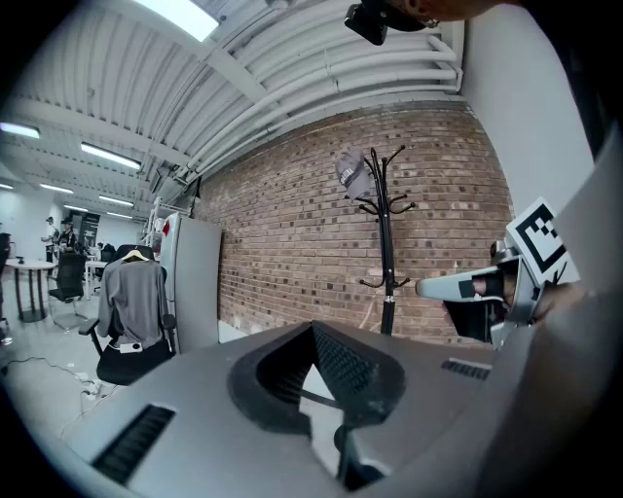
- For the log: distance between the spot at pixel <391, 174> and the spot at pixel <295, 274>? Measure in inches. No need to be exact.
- Estimated: 41in.
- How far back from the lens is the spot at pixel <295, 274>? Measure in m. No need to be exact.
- 1.16m.
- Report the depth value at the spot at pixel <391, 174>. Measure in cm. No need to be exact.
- Depth: 91cm.
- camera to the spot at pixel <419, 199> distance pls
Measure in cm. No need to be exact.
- Estimated at 82cm.
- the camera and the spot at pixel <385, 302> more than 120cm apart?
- No.
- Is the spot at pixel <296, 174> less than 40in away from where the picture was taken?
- No.
